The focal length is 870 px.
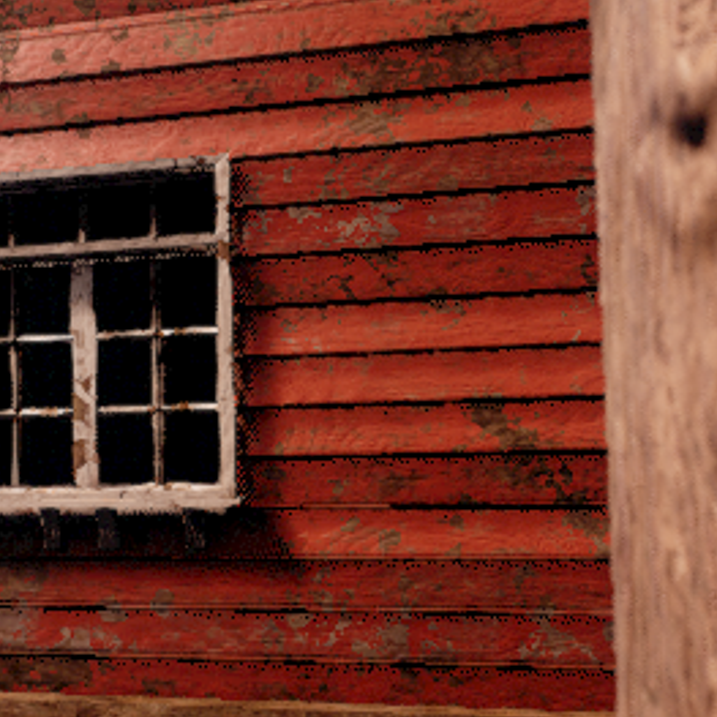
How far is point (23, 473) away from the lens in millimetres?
3842

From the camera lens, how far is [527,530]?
353cm

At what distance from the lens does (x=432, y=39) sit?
373cm

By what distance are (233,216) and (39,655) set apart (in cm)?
212

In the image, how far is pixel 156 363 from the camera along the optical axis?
380cm

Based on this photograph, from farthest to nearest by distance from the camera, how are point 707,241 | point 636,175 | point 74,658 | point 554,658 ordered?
point 74,658
point 554,658
point 636,175
point 707,241

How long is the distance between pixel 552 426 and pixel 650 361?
3218mm

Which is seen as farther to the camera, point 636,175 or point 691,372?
point 636,175

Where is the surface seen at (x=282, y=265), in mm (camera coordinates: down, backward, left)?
(-383, -3732, 336)

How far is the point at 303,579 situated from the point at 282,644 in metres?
0.29

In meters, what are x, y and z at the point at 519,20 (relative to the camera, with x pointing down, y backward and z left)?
(-1.35, -3.69, -0.64)

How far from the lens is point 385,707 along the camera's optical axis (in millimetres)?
3491

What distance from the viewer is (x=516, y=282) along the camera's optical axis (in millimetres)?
3608

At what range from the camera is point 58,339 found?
152 inches

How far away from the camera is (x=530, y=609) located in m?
3.49

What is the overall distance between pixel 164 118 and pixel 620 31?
365 cm

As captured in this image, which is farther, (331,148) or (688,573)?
(331,148)

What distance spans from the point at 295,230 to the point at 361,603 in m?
1.59

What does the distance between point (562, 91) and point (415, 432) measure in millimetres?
1494

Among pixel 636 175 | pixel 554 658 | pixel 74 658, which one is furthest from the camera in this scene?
pixel 74 658

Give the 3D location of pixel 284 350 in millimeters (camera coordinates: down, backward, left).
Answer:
(-23, -3686, 322)

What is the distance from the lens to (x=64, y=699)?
3.60 meters

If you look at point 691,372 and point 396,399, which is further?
point 396,399
